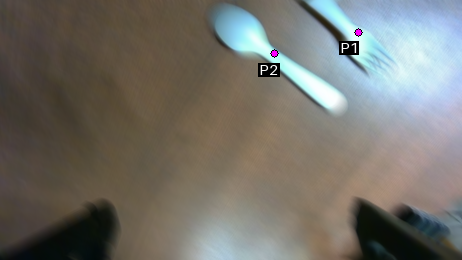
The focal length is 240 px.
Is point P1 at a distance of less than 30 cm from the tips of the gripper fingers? yes
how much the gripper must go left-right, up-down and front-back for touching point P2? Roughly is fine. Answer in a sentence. Along the gripper's own axes, point P2 is offset from the fingertips by 4 cm right, 4 cm up and 16 cm forward.
